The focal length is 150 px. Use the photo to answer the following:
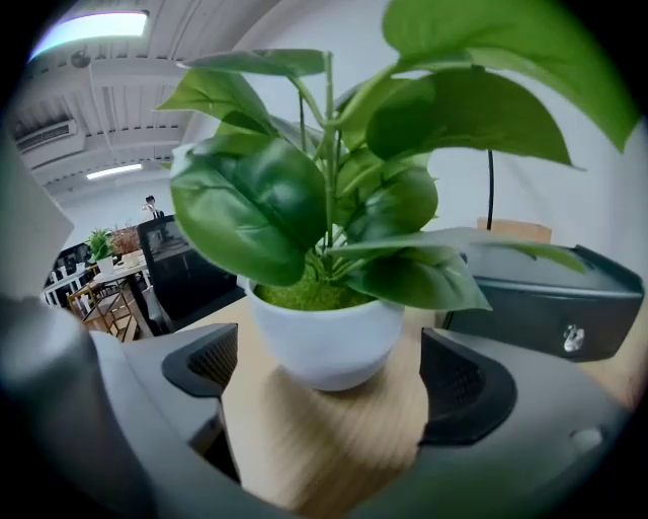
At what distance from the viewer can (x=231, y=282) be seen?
88.0 cm

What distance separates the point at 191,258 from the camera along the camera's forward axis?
676 mm

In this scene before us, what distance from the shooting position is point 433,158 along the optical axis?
0.40 m

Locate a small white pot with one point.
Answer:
[324, 340]

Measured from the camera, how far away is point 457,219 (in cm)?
41.2

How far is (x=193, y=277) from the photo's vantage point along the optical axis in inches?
26.64

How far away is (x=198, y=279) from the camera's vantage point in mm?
700

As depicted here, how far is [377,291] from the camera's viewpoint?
9.4 cm

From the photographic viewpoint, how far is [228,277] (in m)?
0.86

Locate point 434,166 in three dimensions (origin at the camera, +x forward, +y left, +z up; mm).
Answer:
(405, -373, 303)
